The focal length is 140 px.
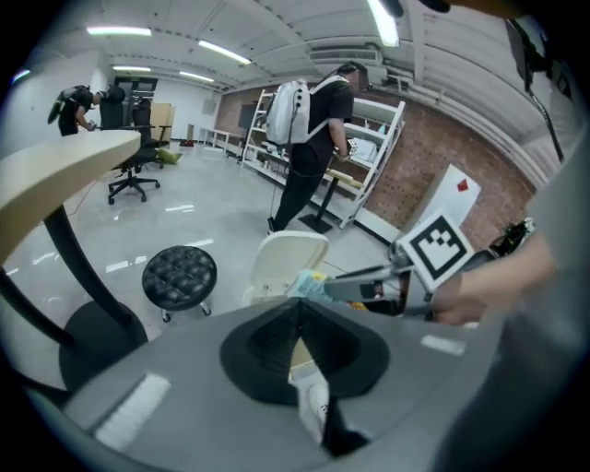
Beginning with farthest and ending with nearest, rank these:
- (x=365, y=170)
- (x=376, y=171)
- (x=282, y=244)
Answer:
(x=365, y=170) > (x=376, y=171) > (x=282, y=244)

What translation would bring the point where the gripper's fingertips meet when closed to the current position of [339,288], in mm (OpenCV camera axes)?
(53, 28, 74)

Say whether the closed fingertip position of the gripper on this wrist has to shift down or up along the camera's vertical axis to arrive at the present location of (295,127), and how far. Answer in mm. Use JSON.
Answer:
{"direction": "up", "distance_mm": 711}

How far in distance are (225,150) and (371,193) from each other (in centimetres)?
428.4

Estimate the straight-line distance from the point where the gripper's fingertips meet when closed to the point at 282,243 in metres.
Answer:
0.200

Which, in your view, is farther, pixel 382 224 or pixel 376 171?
pixel 382 224

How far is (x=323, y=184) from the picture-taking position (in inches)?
105.55

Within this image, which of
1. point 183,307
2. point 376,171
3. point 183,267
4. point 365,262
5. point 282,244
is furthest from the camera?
point 376,171

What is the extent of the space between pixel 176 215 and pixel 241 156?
3617mm

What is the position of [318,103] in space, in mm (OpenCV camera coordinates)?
(138, -819, 700)

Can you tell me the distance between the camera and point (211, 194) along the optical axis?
5.085 ft

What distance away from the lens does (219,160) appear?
3046 mm

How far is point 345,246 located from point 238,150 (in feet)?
14.494

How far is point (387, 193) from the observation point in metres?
2.037

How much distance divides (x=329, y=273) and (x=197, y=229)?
1162 millimetres

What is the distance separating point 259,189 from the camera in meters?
2.216

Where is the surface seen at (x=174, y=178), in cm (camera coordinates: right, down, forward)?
(-176.9, -76.3, 155.3)

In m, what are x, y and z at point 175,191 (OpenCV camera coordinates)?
(-1.436, -0.471, 1.302)

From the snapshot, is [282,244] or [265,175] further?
[265,175]

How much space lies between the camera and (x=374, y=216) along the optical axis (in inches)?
88.02

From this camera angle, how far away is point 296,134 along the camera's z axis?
0.789m

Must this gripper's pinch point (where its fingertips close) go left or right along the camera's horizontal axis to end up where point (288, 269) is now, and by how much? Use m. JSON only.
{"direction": "left", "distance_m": 0.032}

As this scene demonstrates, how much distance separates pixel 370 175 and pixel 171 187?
2523mm

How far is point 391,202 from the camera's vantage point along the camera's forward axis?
6.666 feet

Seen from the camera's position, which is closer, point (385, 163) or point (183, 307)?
point (183, 307)

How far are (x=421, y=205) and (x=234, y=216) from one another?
2.428 metres

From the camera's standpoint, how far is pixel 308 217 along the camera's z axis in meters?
1.941
